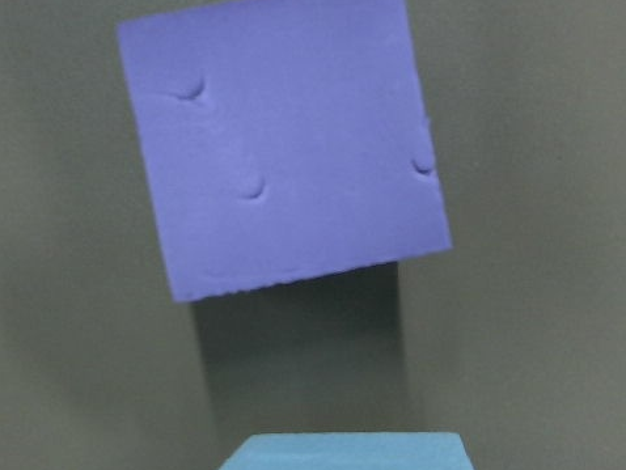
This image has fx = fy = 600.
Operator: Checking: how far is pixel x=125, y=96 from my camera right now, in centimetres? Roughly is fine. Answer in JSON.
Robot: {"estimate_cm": 18}
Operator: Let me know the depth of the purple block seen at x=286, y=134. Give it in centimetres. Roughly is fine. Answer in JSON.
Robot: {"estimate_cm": 13}
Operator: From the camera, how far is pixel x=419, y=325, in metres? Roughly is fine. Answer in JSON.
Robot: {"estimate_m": 0.19}
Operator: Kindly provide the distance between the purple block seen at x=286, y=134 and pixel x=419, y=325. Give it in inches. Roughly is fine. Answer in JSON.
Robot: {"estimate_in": 4}
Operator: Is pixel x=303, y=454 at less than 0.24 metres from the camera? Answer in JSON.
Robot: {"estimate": true}
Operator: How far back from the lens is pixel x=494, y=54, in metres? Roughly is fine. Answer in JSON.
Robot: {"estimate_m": 0.19}
